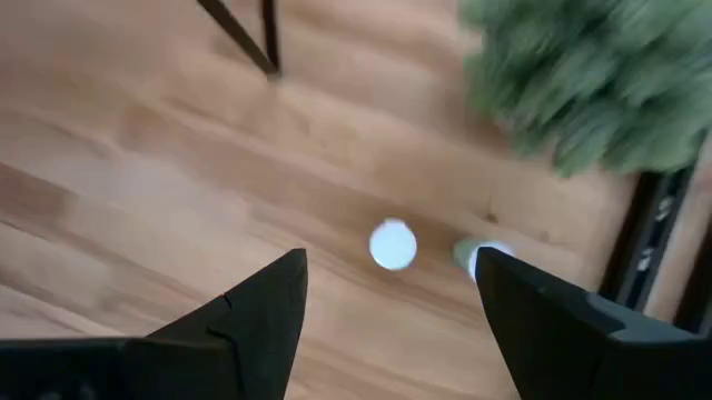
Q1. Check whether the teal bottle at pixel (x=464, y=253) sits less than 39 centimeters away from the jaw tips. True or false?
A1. true

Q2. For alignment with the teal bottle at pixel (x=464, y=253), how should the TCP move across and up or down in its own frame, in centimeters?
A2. right 6.3 centimeters and down 7.5 centimeters

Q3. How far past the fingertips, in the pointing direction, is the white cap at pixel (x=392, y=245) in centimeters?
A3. approximately 8.6 centimeters

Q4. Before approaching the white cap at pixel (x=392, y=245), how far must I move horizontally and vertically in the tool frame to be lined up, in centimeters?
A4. right 0.6 centimeters and down 4.0 centimeters

